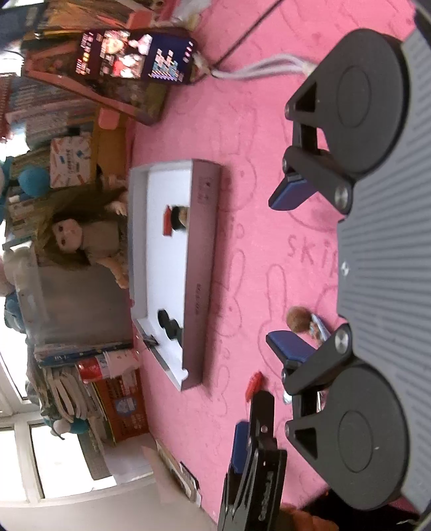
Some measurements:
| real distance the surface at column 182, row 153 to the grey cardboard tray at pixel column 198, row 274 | 17.0 cm |
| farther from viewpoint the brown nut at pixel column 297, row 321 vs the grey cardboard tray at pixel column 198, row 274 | the grey cardboard tray |
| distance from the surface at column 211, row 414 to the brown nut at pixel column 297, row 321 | 25.2 cm |
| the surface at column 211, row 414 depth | 33.2 cm |
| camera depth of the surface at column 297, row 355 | 9.5 cm |
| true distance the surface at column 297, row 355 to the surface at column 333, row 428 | 4.4 cm |
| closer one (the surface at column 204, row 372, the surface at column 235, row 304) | the surface at column 235, row 304 |
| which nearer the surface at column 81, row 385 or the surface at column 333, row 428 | the surface at column 333, row 428 |
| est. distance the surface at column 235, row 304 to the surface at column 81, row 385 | 59.5 cm |
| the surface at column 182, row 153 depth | 31.1 cm |
